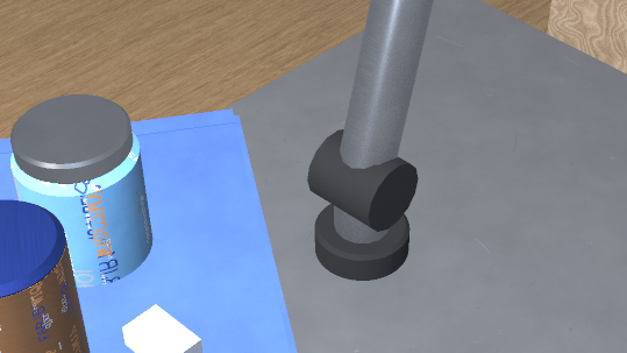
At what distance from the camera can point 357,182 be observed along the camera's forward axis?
1.10 meters

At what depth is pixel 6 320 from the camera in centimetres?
61.1

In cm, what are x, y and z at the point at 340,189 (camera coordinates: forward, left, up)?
(110.9, -2.5, -1.2)

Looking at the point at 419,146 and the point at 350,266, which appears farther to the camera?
the point at 419,146

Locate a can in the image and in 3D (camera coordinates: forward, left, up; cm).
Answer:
[8, 311], at (60.8, 15.3, -6.8)

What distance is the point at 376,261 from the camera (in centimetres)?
114.2

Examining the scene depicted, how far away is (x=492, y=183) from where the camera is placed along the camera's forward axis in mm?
1268

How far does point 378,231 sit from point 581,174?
0.28m

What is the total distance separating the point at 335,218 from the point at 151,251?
402 millimetres

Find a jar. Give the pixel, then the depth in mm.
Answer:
[86, 182], 697 mm

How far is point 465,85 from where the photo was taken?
1.40 metres

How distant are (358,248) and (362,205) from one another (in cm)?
6.6

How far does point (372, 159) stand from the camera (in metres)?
1.09

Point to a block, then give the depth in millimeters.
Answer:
[163,341], 694 millimeters

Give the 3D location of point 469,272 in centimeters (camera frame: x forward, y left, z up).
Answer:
(116.9, -15.2, -9.3)

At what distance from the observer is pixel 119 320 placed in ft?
2.40

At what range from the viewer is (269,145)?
4.342 ft

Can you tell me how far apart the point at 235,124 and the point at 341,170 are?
24.9 cm
